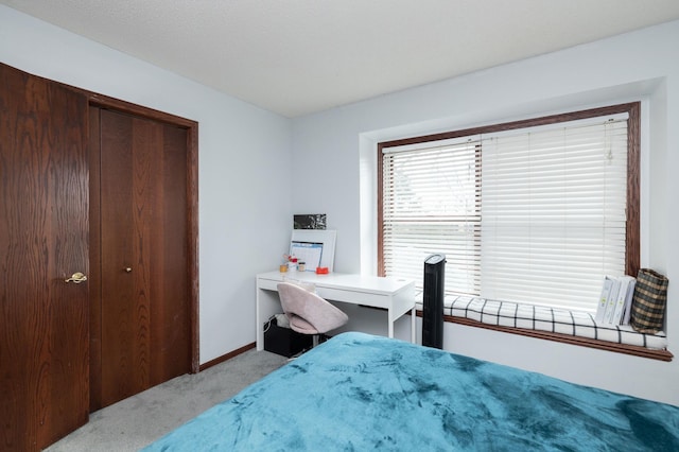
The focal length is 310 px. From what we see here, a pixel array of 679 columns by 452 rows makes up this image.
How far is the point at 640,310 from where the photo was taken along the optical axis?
2086mm

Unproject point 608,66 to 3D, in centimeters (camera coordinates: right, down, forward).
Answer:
(183, -108, 212)

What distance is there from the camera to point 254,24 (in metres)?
1.94

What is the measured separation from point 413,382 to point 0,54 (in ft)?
9.04

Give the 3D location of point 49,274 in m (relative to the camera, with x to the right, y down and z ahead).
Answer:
(-1.68, 0.28, 1.80)

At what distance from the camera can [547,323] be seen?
2330 mm

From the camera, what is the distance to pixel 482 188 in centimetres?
288

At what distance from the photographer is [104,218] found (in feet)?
7.32

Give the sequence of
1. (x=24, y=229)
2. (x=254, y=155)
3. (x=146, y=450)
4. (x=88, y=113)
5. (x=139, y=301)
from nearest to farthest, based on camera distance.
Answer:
1. (x=146, y=450)
2. (x=24, y=229)
3. (x=88, y=113)
4. (x=139, y=301)
5. (x=254, y=155)

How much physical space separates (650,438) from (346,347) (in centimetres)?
111

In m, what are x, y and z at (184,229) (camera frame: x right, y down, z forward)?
(-1.37, 0.03, 2.74)

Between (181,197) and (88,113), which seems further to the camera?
(181,197)

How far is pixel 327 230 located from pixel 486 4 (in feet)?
7.77

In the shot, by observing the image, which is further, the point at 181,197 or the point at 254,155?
the point at 254,155

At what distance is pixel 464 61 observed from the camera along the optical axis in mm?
2402

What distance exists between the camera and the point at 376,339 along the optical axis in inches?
67.5

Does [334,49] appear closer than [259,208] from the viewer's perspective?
Yes

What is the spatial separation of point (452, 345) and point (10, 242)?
3090 millimetres

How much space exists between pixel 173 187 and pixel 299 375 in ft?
6.76

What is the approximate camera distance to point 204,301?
281 centimetres

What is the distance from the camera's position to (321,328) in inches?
101

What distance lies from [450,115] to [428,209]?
93 centimetres

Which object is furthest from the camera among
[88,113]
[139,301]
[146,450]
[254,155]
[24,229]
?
[254,155]
